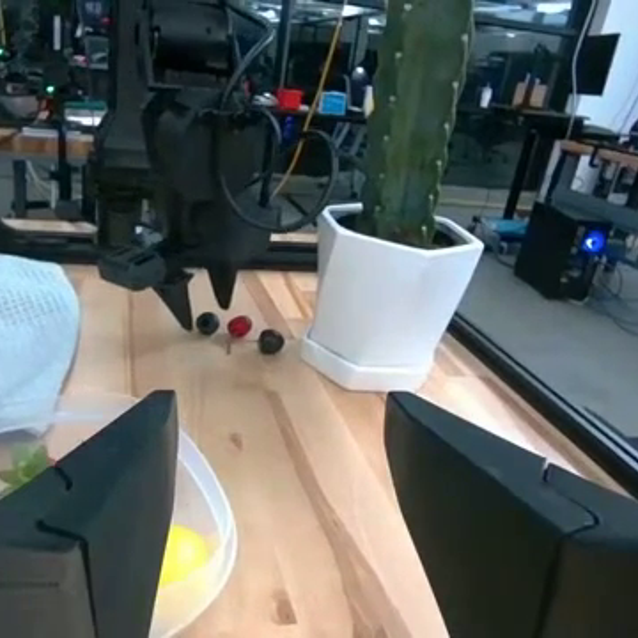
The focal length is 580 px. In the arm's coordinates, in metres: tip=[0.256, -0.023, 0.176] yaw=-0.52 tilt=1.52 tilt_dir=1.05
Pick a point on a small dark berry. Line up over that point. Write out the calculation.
Small dark berry: at (206, 319)
Spot straight below the gripper: below the image
Offset right in the image ≈ -0.030 m
Offset up in the image ≈ 0.415 m
Image right, in the arm's axes = (cos(yaw), sin(yaw)) = (cos(-0.52), sin(-0.52)) = (0.868, -0.497)
Image up, in the arm's axes = (-sin(yaw), cos(yaw)) = (0.497, 0.868)
Move = offset right × image right + offset up × image up = -0.030 × (0.868, -0.497) + 0.415 × (0.497, 0.868) = (0.180, 0.375) m
New position = tip + move = (0.256, -0.023) + (0.180, 0.375) = (0.436, 0.352) m
Length of the move = √(0.180² + 0.375²) = 0.416 m
Lined up before the move (within 0.02 m)? 0.416 ≥ 0.02, so no
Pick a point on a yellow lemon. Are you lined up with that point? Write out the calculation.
Yellow lemon: at (186, 552)
Spot straight below the gripper: below the image
Offset right in the image ≈ -0.021 m
Offset up in the image ≈ 0.096 m
Image right, in the arm's axes = (cos(yaw), sin(yaw)) = (cos(-0.52), sin(-0.52)) = (0.868, -0.497)
Image up, in the arm's axes = (-sin(yaw), cos(yaw)) = (0.497, 0.868)
Move = offset right × image right + offset up × image up = -0.021 × (0.868, -0.497) + 0.096 × (0.497, 0.868) = (0.029, 0.094) m
New position = tip + move = (0.256, -0.023) + (0.029, 0.094) = (0.285, 0.071) m
Length of the move = √(0.029² + 0.094²) = 0.098 m
Lined up (within 0.02 m)? 0.098 ≥ 0.02, so no
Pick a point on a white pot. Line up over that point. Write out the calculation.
White pot: at (392, 284)
Spot straight below the gripper: below the image
Offset right in the image ≈ 0.113 m
Offset up in the image ≈ 0.326 m
Image right, in the arm's axes = (cos(yaw), sin(yaw)) = (cos(-0.52), sin(-0.52)) = (0.868, -0.497)
Image up, in the arm's axes = (-sin(yaw), cos(yaw)) = (0.497, 0.868)
Move = offset right × image right + offset up × image up = 0.113 × (0.868, -0.497) + 0.326 × (0.497, 0.868) = (0.260, 0.227) m
New position = tip + move = (0.256, -0.023) + (0.260, 0.227) = (0.516, 0.204) m
Length of the move = √(0.260² + 0.227²) = 0.345 m
Lined up before the move (within 0.02 m)? 0.345 ≥ 0.02, so no
